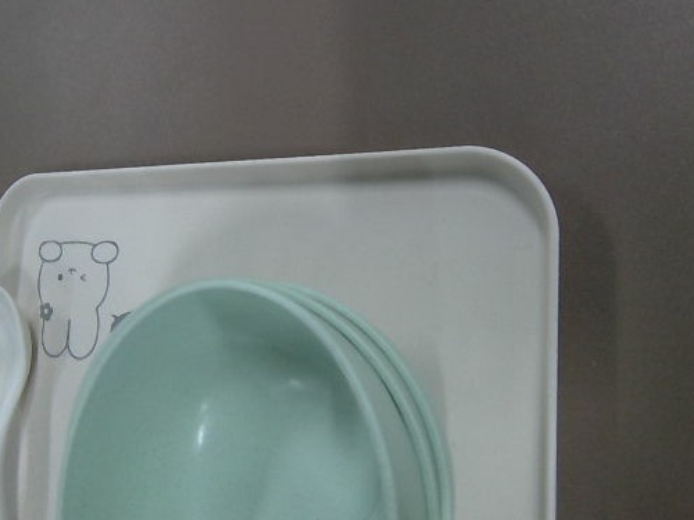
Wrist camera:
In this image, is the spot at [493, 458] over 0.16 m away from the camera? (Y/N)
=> Y
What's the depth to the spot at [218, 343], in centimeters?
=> Around 24.5 cm.
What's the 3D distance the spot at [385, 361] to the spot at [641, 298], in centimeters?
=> That's roughly 9.3 cm.
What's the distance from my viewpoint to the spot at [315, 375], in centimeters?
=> Roughly 25.3 cm.
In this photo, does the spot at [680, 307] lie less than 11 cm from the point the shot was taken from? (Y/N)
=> N
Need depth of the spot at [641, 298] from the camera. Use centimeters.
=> About 22.6 cm from the camera.
